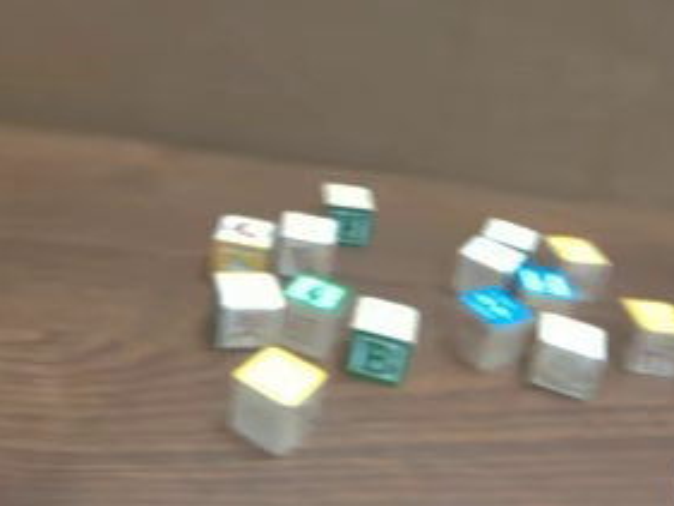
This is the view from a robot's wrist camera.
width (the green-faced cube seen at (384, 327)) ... 1.2 inches.
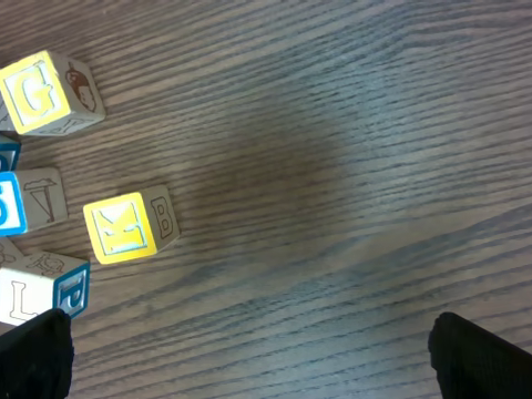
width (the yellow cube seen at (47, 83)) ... 1.6 inches.
